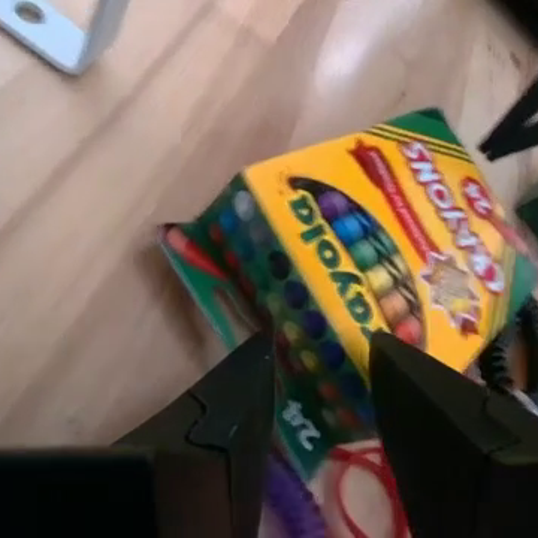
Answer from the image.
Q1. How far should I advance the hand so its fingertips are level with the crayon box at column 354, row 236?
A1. 1.9 cm

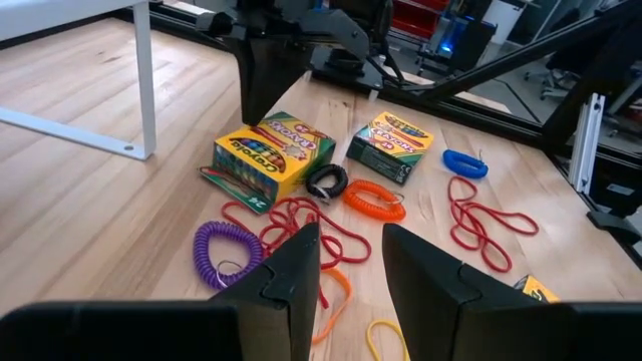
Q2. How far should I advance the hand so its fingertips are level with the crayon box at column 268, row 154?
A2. 17.3 cm

